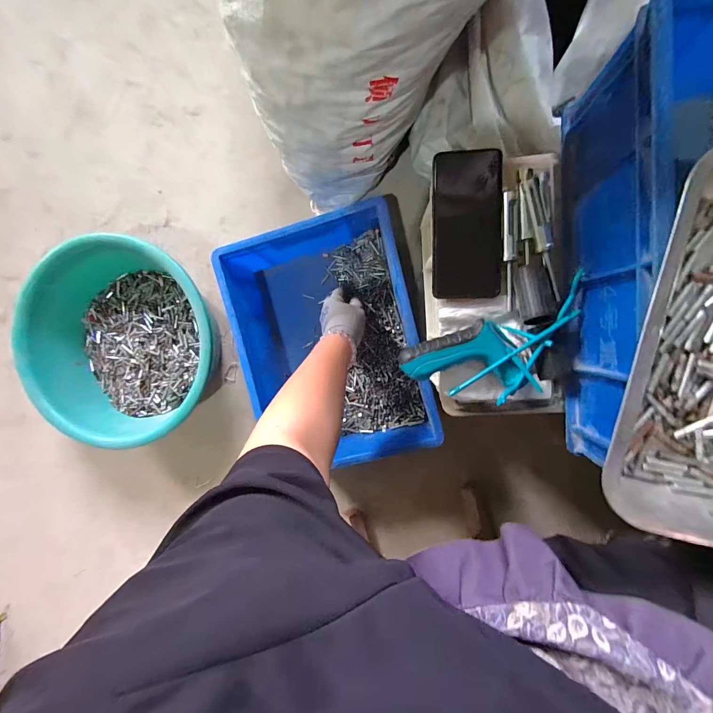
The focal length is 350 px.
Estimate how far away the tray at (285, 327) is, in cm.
63.0
